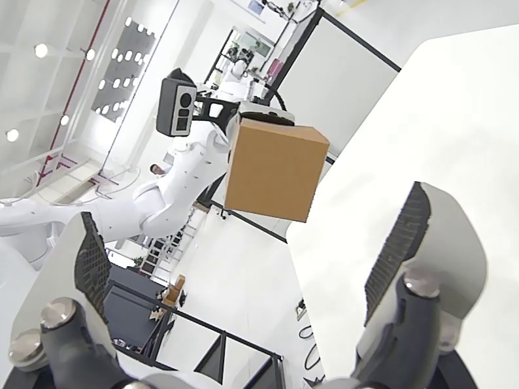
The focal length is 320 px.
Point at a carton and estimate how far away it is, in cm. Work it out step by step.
Pixel: (274, 169)
Opposite edges: (229, 161), (320, 177)
Size in pixels = sqrt((320 - 229)**2 + (177 - 161)**2) = 92 px
Real size ~ 8.7 cm
Depth = focal length * real size / size in pixels = 320 * 8.7 / 92 = 30.3 cm
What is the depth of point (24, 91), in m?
4.481
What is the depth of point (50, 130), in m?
5.288
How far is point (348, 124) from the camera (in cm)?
105.8
